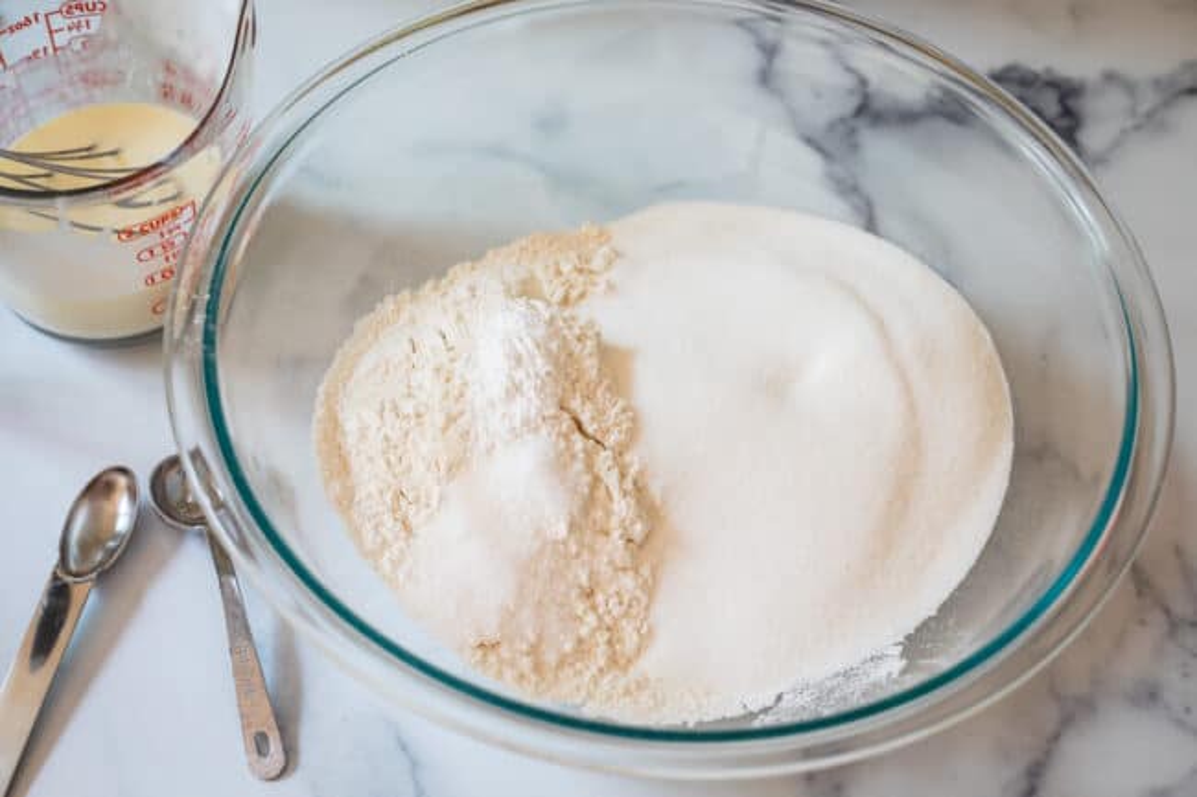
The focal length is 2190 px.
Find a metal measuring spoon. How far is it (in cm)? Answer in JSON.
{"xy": [234, 623], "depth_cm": 63.3}
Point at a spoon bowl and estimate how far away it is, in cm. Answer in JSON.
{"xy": [98, 525], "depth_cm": 64.7}
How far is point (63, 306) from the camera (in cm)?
65.9
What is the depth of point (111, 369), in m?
0.680
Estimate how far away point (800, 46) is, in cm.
69.8
